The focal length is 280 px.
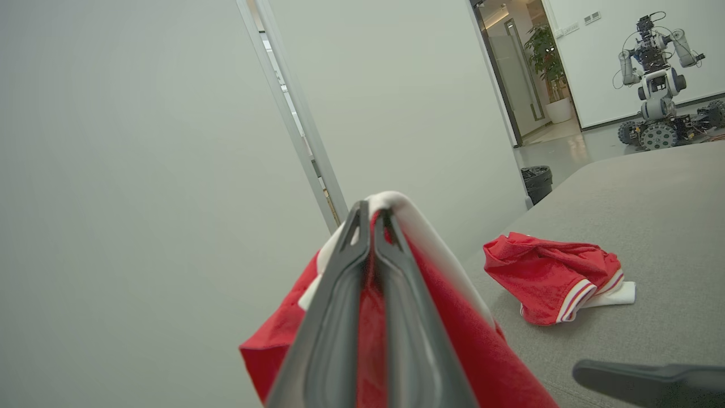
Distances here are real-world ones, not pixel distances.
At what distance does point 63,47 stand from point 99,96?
0.119m

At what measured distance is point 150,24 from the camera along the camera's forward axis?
612 millimetres

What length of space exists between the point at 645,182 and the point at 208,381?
1.172 metres

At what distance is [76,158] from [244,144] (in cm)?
33.0

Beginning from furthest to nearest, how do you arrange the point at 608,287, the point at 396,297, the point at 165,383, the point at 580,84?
the point at 580,84 > the point at 165,383 > the point at 608,287 > the point at 396,297

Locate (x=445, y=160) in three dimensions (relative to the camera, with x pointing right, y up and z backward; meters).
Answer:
(0.325, 0.136, -1.086)

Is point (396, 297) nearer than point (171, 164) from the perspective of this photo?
Yes

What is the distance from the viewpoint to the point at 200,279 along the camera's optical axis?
62.2 cm

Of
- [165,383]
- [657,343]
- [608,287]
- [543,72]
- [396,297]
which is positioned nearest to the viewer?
[396,297]

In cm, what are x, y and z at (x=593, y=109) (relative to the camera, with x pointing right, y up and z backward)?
(266.9, 98.2, -310.4)

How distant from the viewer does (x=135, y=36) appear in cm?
59.5

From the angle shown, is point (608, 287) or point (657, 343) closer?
point (657, 343)

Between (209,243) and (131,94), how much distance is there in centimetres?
36.9

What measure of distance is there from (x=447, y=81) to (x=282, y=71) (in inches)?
27.04

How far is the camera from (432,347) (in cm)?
5.4

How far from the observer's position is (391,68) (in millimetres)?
990

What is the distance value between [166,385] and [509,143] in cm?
150.4

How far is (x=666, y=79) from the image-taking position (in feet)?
5.953

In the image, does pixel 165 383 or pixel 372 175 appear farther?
pixel 372 175

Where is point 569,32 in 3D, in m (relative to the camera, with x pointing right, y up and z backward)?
(2.324, 1.829, -3.002)

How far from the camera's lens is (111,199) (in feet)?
1.803

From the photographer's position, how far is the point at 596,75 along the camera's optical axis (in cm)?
295.2

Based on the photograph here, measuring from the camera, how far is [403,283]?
0.224 ft
